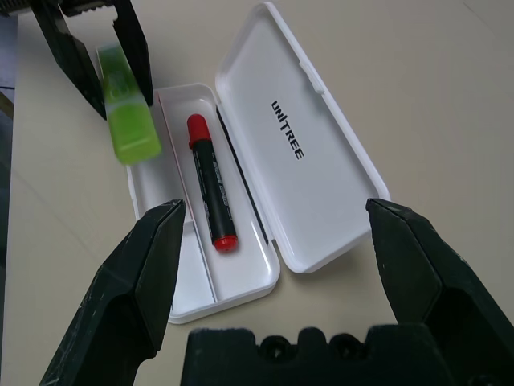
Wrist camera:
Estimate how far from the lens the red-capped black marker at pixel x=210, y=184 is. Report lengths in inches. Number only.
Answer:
9.2
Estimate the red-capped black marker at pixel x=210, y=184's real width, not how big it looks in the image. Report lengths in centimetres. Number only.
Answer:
1.6
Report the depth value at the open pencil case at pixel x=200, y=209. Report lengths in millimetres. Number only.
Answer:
232
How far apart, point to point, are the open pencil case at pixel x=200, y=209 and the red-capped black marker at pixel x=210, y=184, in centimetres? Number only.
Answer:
2.0
